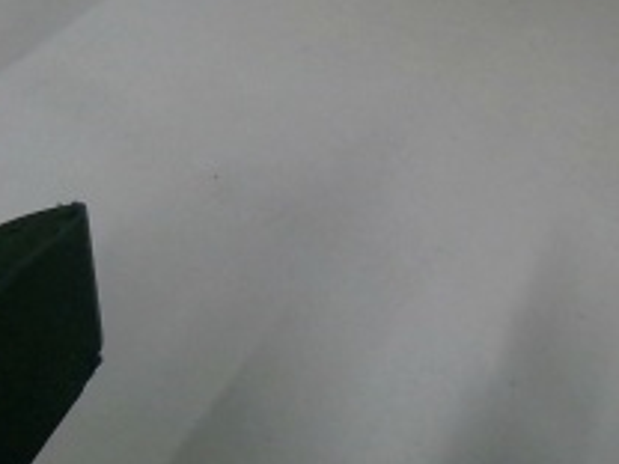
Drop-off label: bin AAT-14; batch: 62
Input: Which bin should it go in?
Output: It should go in bin AAT-14.
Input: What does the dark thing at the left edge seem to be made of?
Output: It looks like dark plastic or rubber, but it's hard to be sure.
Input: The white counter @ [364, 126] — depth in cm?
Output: 16.9 cm
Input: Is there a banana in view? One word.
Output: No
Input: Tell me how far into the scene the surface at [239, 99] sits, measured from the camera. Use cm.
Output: 17.1 cm
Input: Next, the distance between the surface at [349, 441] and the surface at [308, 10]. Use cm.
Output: 12.7 cm
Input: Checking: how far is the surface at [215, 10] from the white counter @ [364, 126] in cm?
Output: 6.1 cm
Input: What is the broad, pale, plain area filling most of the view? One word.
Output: Surface
